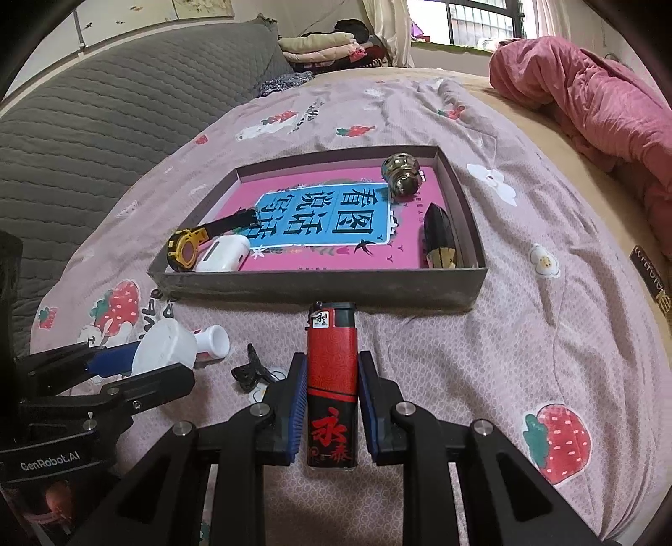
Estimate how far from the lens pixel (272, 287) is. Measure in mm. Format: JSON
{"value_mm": 190}
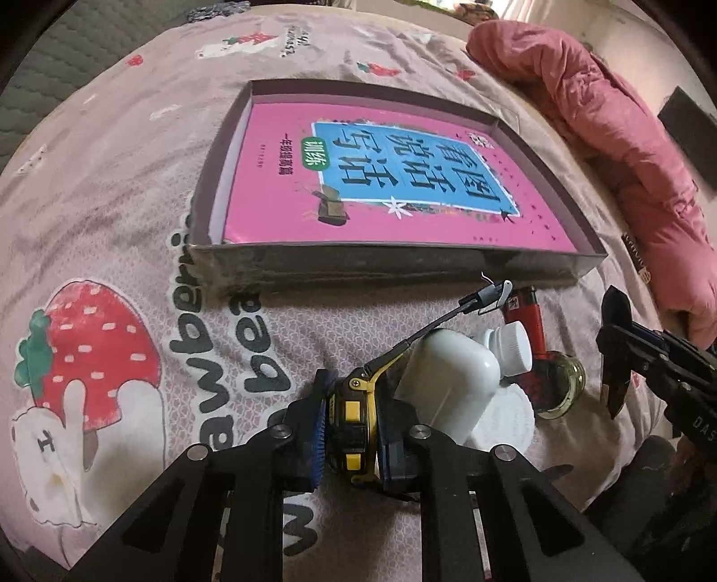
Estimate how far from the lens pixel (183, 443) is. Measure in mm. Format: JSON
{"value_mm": 94}
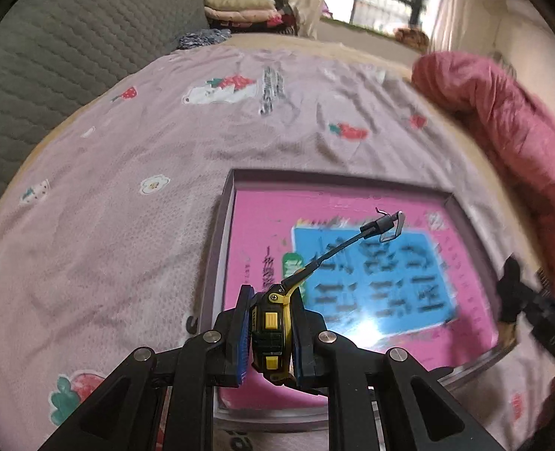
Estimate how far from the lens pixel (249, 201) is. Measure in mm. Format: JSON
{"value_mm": 239}
